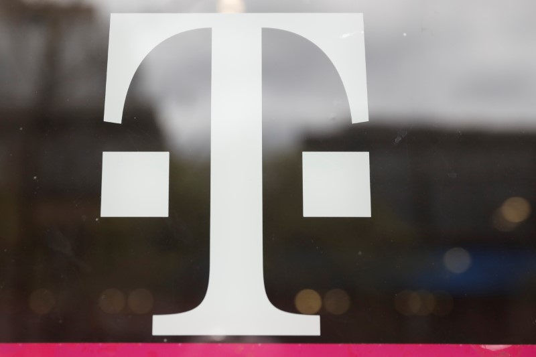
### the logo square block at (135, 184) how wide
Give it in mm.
I'd estimate 64 mm.

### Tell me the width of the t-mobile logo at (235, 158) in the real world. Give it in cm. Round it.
About 24 cm.

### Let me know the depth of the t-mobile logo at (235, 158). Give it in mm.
About 500 mm from the camera.

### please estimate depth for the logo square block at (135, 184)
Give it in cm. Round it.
50 cm from the camera.

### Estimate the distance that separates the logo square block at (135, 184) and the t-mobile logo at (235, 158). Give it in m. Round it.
They're about 0.10 m apart.

